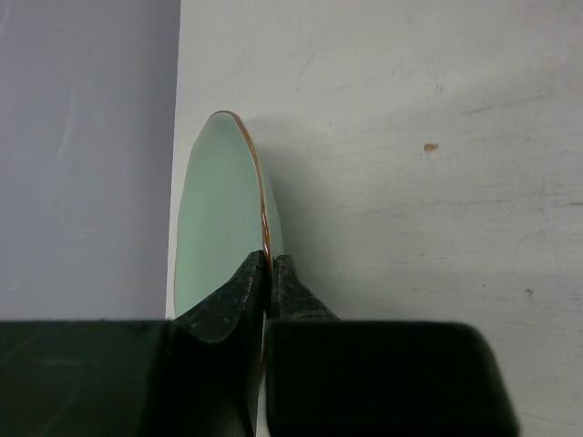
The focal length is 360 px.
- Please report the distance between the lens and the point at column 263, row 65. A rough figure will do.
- 27 centimetres.
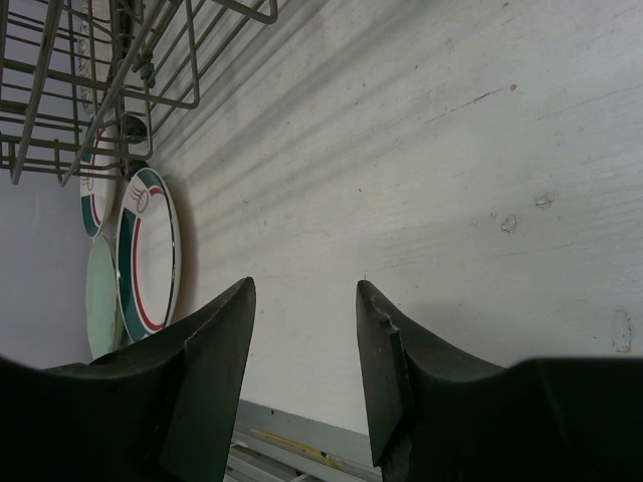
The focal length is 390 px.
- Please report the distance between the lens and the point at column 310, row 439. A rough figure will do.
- 27 centimetres.
